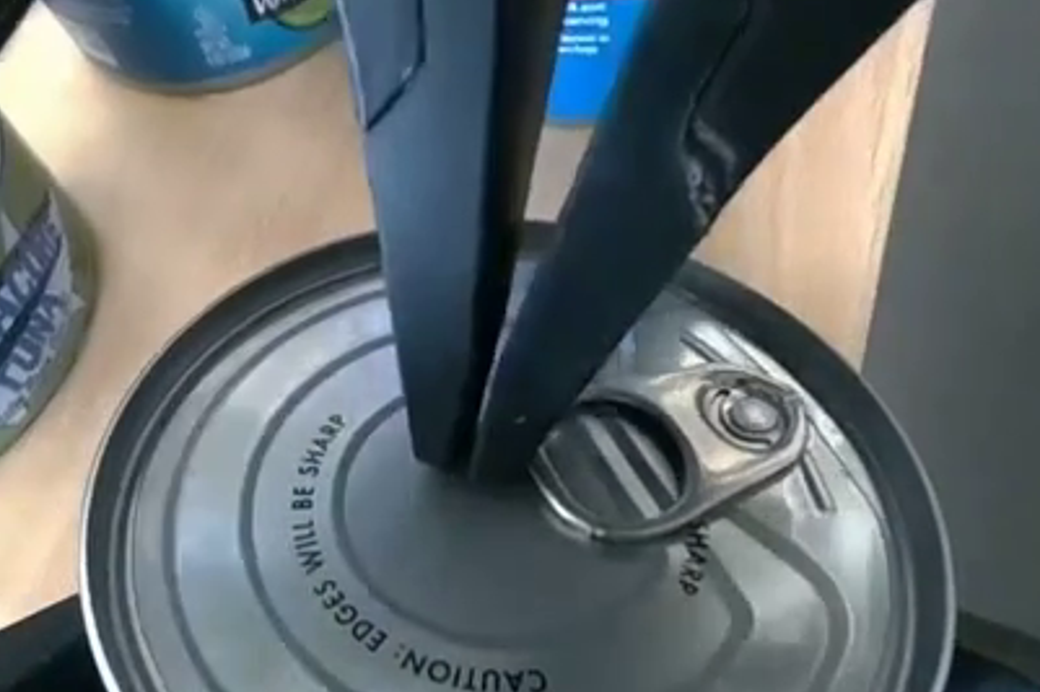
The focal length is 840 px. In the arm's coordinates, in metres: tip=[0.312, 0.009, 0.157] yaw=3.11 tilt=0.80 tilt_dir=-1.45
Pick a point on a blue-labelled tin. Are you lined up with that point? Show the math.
Blue-labelled tin: at (193, 34)
Spot straight below the gripper: (494, 600)
Gap right in the picture: about -0.057 m
Gap up in the picture: about 0.121 m
Picture right, in the arm's axes = (cos(yaw), sin(yaw)) = (cos(3.11), sin(3.11)) = (-1.000, 0.032)
Picture up, in the arm's axes = (-sin(yaw), cos(yaw)) = (-0.032, -1.000)
Move = gap right * picture right + gap up * picture up = -0.057 * (-1.000, 0.032) + 0.121 * (-0.032, -1.000) = (0.053, -0.123) m
New position = tip + move = (0.312, 0.009) + (0.053, -0.123) = (0.365, -0.114) m
Distance to move = sqrt(0.053^2 + (-0.123)^2) = 0.134 m
Lined up (within 0.02 m)? 0.134 >= 0.02, so no
